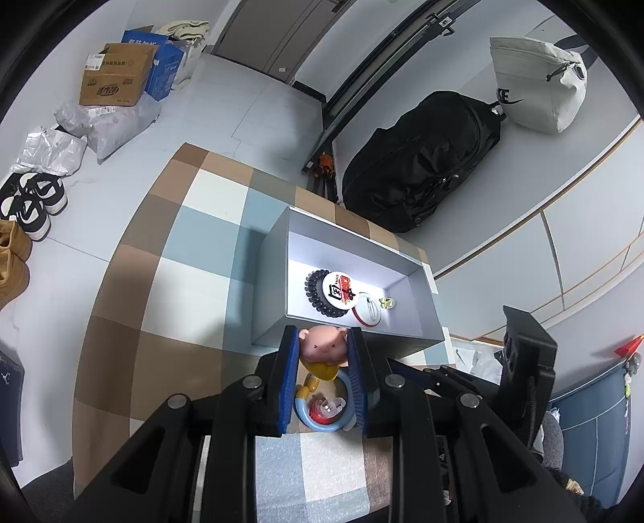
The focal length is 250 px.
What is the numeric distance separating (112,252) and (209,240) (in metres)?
0.52

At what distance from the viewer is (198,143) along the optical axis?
0.83 meters

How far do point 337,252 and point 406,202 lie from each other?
1.188 ft

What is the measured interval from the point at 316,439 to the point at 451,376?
145 millimetres

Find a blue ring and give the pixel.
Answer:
(317, 427)

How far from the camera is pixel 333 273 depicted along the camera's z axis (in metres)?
0.26

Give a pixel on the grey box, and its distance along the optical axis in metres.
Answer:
[270,282], 0.178 metres

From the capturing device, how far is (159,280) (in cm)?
16.1

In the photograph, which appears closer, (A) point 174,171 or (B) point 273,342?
(B) point 273,342

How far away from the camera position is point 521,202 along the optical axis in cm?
36.6

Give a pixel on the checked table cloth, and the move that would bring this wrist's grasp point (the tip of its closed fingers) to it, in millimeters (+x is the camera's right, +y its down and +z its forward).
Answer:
[161,290], offset (-120, -23, 28)

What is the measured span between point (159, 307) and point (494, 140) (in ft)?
2.16

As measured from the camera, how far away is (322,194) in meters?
1.06

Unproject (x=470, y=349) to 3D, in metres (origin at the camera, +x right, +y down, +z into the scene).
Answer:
(0.898, 0.448, 1.249)

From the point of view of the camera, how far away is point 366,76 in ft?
4.57

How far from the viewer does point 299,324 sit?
0.15 m

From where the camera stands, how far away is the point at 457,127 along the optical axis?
15.37 inches

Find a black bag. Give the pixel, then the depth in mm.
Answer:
(419, 169), 469 mm

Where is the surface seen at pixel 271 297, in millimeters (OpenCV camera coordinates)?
(-34, 16, 168)

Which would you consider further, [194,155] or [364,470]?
[194,155]

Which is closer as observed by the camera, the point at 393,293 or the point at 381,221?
the point at 393,293
